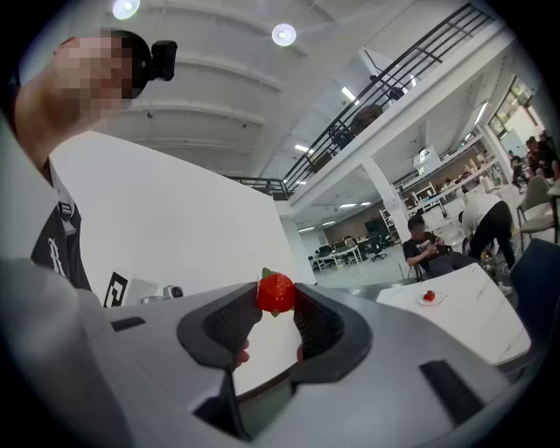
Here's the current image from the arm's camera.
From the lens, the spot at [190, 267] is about 700 millimetres away.
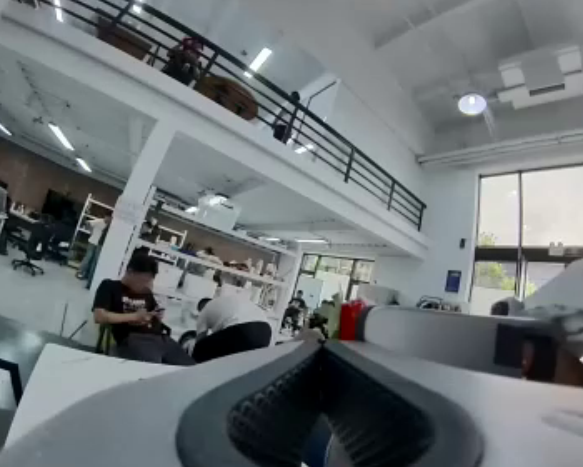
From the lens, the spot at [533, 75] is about 2553 millimetres away.
